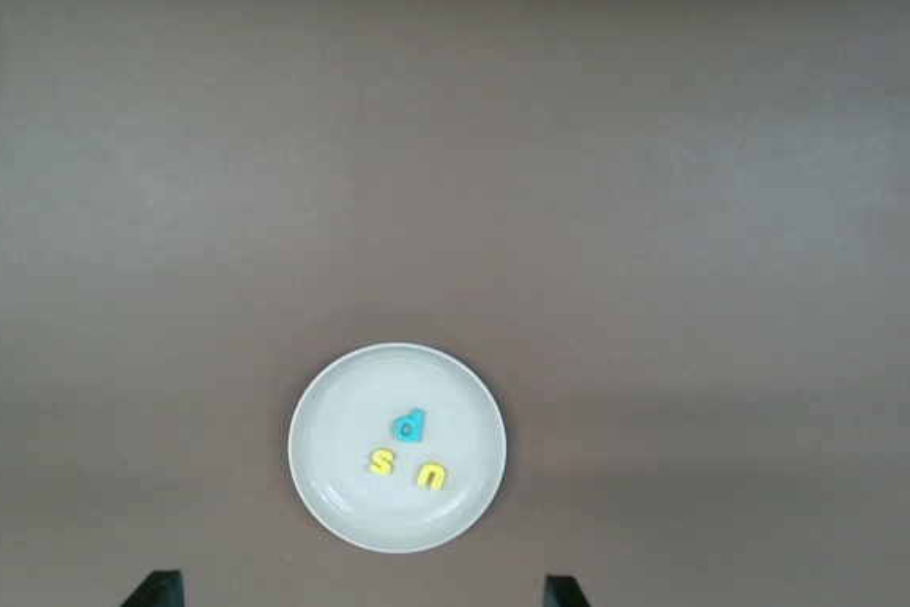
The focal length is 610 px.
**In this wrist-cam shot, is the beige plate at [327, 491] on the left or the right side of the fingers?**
Left!

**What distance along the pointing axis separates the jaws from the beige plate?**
16.0 inches in the pointing direction.

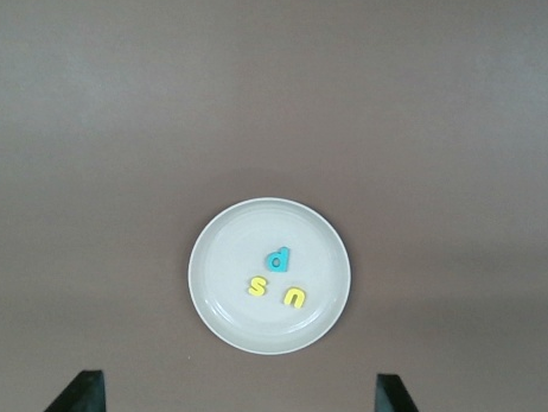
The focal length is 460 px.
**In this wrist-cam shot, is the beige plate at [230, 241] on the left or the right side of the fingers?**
Left!

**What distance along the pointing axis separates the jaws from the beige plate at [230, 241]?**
16.2 inches in the pointing direction.

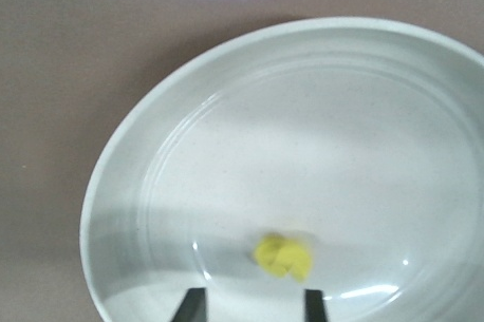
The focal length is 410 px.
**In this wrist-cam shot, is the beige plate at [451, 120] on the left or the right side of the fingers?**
Right!

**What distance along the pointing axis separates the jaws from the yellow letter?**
0.9 inches in the pointing direction.

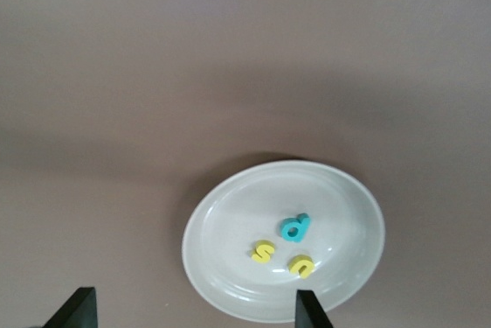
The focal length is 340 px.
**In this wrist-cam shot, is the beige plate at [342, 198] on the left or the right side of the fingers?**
Right!

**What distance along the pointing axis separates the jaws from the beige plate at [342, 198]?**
6.5 inches in the pointing direction.

